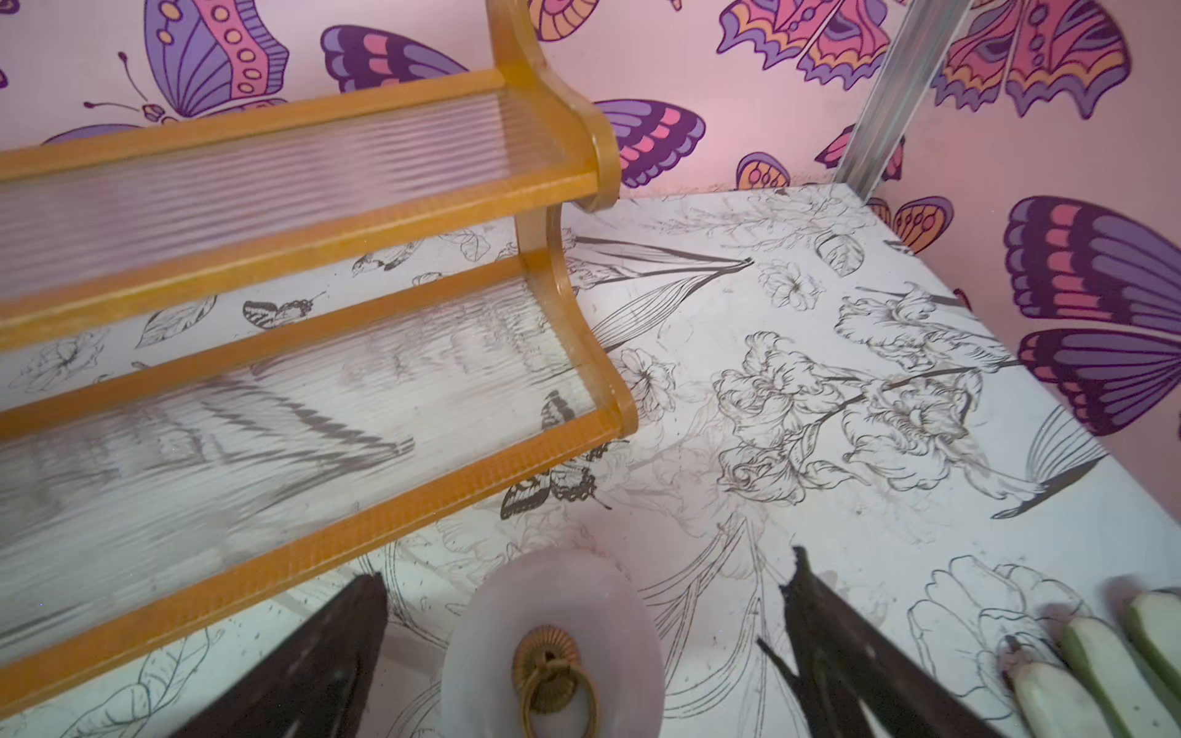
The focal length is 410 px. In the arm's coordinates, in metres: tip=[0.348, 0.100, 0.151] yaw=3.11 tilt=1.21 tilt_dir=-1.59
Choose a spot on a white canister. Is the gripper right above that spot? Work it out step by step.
White canister: pixel (549, 644)
Spot straight below the gripper: (588, 648)
Offset right in the picture ≈ -0.012 m
Offset up in the picture ≈ 0.001 m
Picture right, in the arm's axes = (cos(yaw), sin(yaw)) = (cos(3.11), sin(3.11)) = (-1.000, 0.032)
Picture up, in the arm's axes = (-sin(yaw), cos(yaw)) = (-0.032, -1.000)
Move = offset right × picture right + offset up × picture up = -0.012 × (-1.000, 0.032) + 0.001 × (-0.032, -1.000) = (0.012, -0.001) m
Target = tip + move = (0.348, 0.100) + (0.012, -0.001) = (0.360, 0.099) m
Length of the move = √(0.012² + (-0.001)²) = 0.012 m
Lined up (within 0.02 m)? 0.012 < 0.02, so yes
